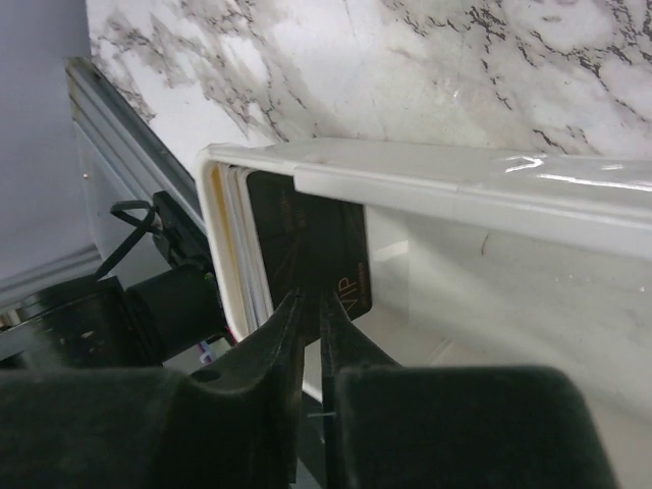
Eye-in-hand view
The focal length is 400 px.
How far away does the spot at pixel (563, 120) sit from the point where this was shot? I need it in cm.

It's 12.0 cm away.

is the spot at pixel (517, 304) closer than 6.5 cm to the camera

no

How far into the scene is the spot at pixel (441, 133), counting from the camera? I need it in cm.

I'd say 15.0 cm.

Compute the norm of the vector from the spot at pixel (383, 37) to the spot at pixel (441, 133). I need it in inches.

1.7 in or so.

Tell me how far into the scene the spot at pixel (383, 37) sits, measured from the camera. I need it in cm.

It's about 15.2 cm away.

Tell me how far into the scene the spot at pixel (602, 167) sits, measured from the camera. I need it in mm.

The camera is 111 mm from the spot at pixel (602, 167).

